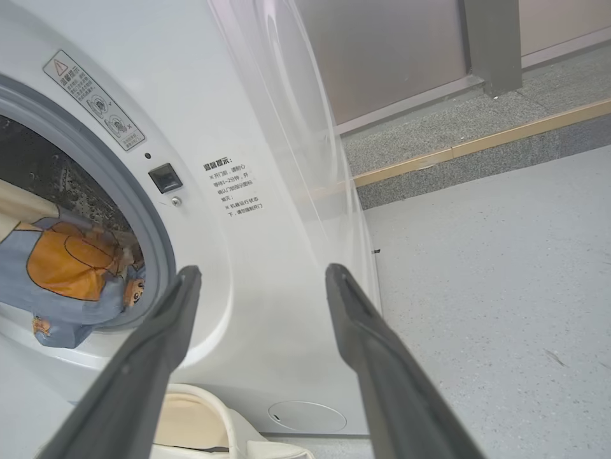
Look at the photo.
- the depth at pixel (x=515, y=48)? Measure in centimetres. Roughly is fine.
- about 92 centimetres
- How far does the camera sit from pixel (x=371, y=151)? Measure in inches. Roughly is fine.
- about 37 inches
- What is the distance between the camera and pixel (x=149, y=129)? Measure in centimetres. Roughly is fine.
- about 22 centimetres
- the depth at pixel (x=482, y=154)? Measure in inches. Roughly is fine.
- about 34 inches
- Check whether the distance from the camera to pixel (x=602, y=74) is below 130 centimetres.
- yes
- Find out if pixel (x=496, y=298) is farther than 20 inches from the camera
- yes
